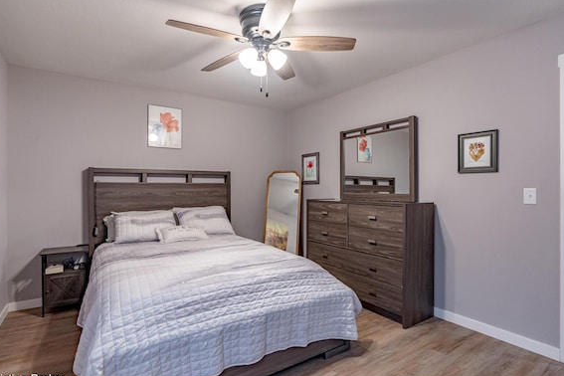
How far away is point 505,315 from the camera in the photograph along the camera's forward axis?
99.2 inches

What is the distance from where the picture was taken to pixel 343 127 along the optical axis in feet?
12.9

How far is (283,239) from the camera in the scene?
4381 mm

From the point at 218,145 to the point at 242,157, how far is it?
40cm

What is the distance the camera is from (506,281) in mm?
2513

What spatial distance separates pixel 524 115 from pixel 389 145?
46.9 inches

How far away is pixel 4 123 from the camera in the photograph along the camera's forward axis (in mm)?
2814

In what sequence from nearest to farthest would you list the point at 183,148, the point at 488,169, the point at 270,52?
1. the point at 270,52
2. the point at 488,169
3. the point at 183,148

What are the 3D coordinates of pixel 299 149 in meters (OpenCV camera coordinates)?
(0.27, -0.58, 4.66)

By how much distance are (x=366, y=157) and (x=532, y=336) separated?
6.96 feet

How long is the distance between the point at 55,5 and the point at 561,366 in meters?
4.22

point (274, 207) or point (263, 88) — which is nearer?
point (263, 88)

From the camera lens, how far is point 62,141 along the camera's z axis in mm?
3208

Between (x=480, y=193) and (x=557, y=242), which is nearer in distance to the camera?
(x=557, y=242)

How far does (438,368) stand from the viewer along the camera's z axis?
2.13 meters

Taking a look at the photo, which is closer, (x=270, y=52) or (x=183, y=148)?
(x=270, y=52)

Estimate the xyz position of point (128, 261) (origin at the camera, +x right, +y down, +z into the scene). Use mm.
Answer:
(-1178, 560, 2308)

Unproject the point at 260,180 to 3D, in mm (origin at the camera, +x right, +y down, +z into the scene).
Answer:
(-339, -114, 4619)

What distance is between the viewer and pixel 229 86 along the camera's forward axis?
3.62m

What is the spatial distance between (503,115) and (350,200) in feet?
5.02

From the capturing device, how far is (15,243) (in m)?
2.98

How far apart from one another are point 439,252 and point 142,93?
12.1 ft

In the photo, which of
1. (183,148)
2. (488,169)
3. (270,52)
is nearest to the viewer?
(270,52)
